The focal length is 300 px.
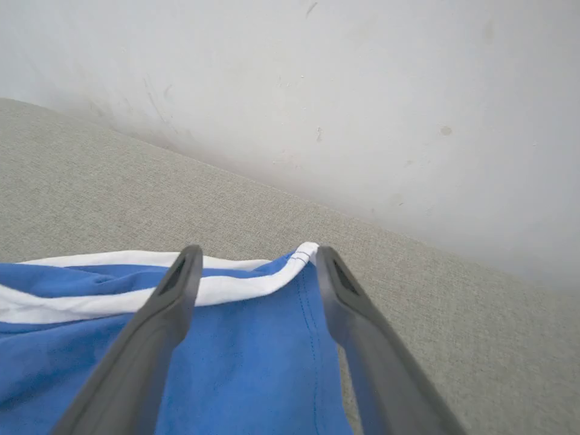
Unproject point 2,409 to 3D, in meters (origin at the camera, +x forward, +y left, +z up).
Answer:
(0.139, 0.155, -0.104)

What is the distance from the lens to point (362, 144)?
338 mm

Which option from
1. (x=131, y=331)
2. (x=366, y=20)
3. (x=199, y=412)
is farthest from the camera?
(x=366, y=20)

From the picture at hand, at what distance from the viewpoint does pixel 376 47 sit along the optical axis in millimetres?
260

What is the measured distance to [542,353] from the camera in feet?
0.731

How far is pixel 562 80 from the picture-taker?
0.759 ft

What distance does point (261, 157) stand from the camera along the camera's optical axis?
410 mm

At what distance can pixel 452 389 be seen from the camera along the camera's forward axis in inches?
7.67

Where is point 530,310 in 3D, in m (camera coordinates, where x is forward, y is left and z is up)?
(0.248, -0.188, -0.073)

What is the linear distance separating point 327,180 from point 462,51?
0.196 metres

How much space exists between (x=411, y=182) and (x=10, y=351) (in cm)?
37.4

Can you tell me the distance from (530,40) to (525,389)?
0.240 meters

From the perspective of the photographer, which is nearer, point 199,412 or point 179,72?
point 199,412

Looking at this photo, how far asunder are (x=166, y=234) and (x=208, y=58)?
0.208 metres

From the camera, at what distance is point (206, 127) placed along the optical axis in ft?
1.332

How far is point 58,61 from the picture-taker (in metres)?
0.413

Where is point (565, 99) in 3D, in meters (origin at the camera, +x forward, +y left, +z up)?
(0.240, -0.212, 0.091)

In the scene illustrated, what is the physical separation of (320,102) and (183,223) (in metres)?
0.189

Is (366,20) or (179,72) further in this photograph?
(179,72)

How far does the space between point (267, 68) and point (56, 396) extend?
1.046 feet

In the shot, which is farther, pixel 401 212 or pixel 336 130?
pixel 401 212

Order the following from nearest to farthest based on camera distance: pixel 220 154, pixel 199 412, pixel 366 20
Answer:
1. pixel 199 412
2. pixel 366 20
3. pixel 220 154

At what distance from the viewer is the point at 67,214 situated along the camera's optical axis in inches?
9.66
